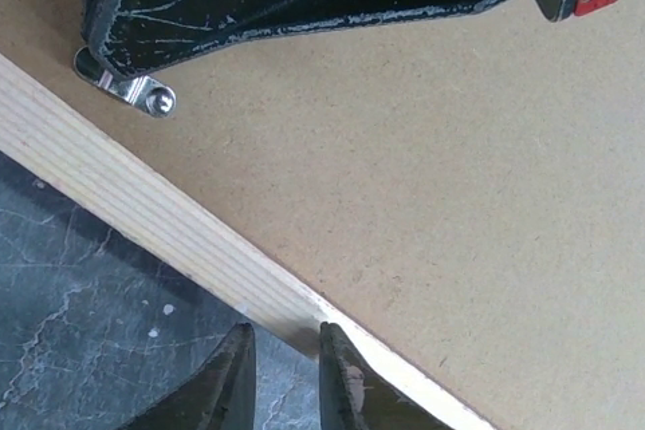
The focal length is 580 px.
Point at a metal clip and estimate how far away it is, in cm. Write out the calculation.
Pixel: (138, 91)
Opposite edges: (74, 58), (173, 107)
Size in pixels = √((173 - 74)² + (107 - 58)²) = 110 px
Physical size ≈ 2.3 cm
Distance = focal length · physical size / size in pixels = 580 · 2.3 / 110 = 12.1 cm
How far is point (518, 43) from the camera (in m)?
0.172
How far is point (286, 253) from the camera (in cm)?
15.5
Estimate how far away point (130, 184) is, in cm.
12.4
